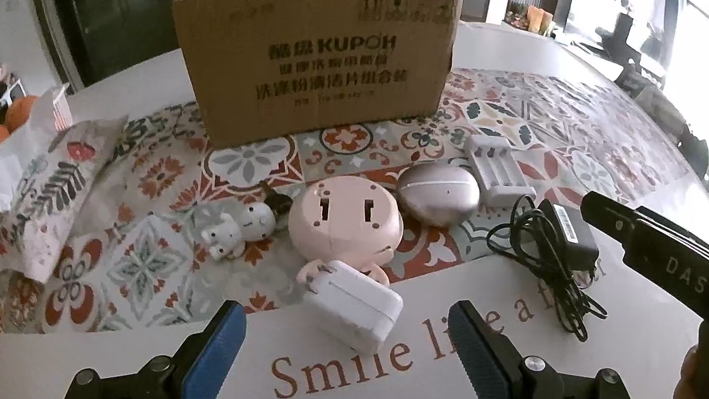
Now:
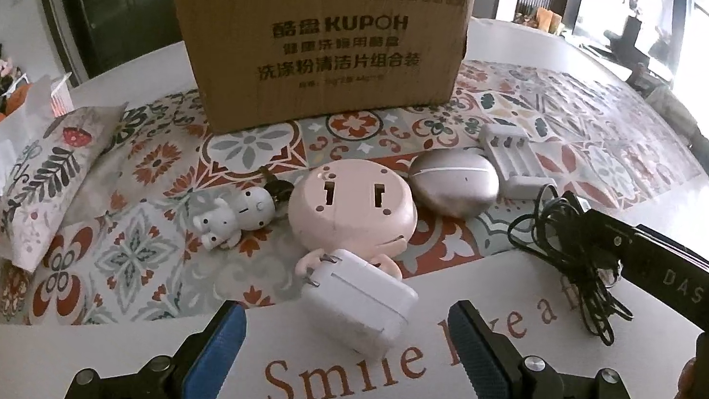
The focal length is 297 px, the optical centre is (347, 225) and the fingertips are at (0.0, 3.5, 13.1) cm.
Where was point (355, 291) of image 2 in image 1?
[349, 297]
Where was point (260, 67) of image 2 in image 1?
[258, 86]
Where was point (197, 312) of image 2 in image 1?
[208, 316]
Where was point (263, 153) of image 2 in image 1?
[262, 167]
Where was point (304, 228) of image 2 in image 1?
[303, 241]
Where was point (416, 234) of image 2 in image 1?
[403, 242]
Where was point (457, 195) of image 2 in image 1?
[441, 206]
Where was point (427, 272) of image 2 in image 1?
[413, 276]
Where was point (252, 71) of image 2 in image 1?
[250, 90]
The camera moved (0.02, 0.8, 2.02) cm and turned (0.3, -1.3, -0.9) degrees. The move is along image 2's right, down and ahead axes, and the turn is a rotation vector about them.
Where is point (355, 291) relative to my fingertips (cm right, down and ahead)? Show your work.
In image 1: (349, 297)
Lens distortion: small
With the camera's turn undone = (349, 297) rotated by (-0.3, 1.3, 0.9) degrees = (355, 299)
Parallax in y = 299 - 291 = 8 px, too small to triangulate
Depth ≈ 11.1 cm
Right of the camera = (x - centre x) * depth / focal length = (355 - 347) * 11.1 / 297 = 0.3 cm
Down from the camera = (y - centre y) * depth / focal length = (291 - 225) * 11.1 / 297 = 2.5 cm
Offset = (right, down, depth) - fingertips = (0.3, 2.5, 11.1) - (0.0, 3.5, 13.1) = (0.3, -1.0, -2.0) cm
Between the fingers? maybe
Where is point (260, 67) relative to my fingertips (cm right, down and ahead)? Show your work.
In image 1: (258, 86)
Lens distortion: too large to triangulate
Depth ≈ 19.2 cm
Right of the camera ≈ -6.5 cm
Down from the camera ≈ -11.8 cm
Offset = (right, down, depth) - fingertips = (-6.5, -11.8, 19.2) - (0.0, 3.5, 13.1) = (-6.5, -15.3, 6.1) cm
Between the fingers? no
